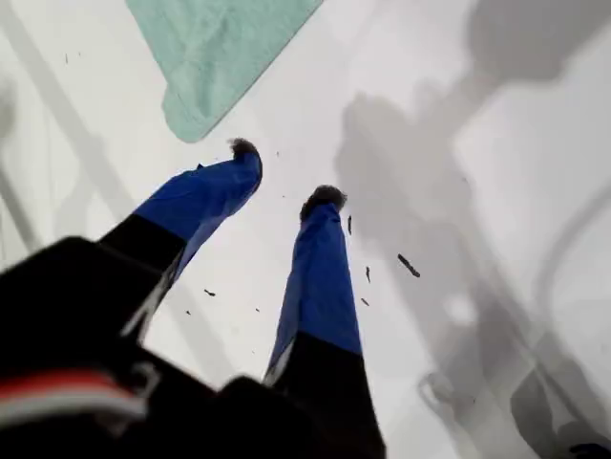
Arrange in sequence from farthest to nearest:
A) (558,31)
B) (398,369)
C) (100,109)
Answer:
1. (100,109)
2. (398,369)
3. (558,31)

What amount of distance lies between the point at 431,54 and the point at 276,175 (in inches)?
4.46

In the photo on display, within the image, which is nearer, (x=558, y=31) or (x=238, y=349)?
(x=558, y=31)

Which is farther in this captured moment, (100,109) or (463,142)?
(100,109)

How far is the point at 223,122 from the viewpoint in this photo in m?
0.31

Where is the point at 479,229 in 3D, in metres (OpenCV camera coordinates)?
(0.086, 0.000, 0.230)

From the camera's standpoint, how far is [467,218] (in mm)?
232

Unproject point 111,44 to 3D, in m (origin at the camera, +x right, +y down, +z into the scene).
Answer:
(-0.143, -0.138, 0.352)

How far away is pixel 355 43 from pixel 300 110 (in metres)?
0.05

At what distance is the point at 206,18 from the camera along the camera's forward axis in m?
0.29

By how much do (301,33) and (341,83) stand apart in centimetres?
3.8

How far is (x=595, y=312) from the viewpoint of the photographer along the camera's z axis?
209 mm

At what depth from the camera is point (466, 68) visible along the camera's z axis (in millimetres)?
219

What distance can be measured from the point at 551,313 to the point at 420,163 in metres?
0.09

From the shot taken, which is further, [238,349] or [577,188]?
[238,349]

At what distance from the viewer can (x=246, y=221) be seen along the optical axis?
313 millimetres

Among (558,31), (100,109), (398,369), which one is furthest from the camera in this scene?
(100,109)

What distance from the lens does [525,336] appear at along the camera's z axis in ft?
0.75

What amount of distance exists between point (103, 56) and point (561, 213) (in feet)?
1.08

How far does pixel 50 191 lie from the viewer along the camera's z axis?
439 mm

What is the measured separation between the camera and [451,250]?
23.9cm

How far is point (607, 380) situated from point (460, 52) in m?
0.16

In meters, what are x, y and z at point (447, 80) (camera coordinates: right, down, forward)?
(0.069, -0.071, 0.225)
